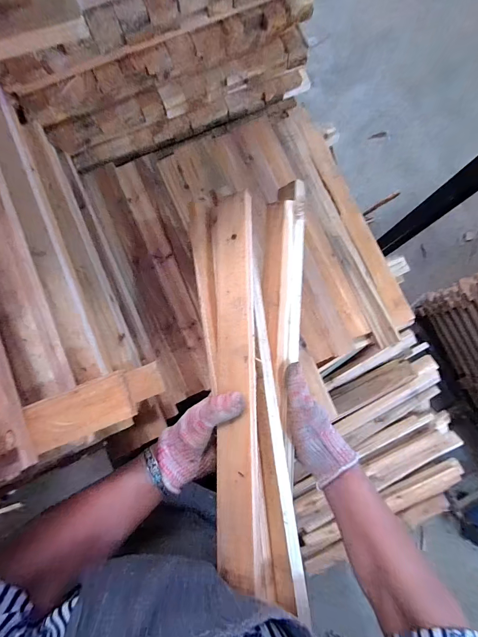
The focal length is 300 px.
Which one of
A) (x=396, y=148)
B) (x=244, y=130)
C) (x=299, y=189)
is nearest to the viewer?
(x=299, y=189)

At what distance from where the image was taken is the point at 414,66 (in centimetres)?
198.3

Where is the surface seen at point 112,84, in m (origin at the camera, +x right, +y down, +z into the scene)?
(-0.210, -0.389, 0.494)

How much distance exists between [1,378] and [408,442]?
38.53 inches

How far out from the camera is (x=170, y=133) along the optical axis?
0.63m

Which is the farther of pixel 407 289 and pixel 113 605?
pixel 407 289

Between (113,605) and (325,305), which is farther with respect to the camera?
(325,305)

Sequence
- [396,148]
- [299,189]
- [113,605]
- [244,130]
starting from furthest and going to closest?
[396,148]
[244,130]
[299,189]
[113,605]

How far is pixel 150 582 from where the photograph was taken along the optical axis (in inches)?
9.42

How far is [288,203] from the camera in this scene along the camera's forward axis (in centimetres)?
39.0

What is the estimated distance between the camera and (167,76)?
1.678ft

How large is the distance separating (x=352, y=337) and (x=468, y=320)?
4.773 feet

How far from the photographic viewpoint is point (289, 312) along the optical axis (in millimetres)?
393

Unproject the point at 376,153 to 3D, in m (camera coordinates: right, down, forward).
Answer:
(0.974, -1.165, 2.098)

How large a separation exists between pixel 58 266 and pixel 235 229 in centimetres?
23.2

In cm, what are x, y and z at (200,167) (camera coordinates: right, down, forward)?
(-8.0, -31.2, 61.3)

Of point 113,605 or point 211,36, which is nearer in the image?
point 113,605

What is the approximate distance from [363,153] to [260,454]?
2.39m

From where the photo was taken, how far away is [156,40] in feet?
1.46

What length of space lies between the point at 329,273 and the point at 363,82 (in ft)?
7.56

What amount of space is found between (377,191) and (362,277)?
1947mm

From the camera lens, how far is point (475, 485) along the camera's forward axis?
200.9 cm

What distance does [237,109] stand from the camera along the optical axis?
24.88 inches
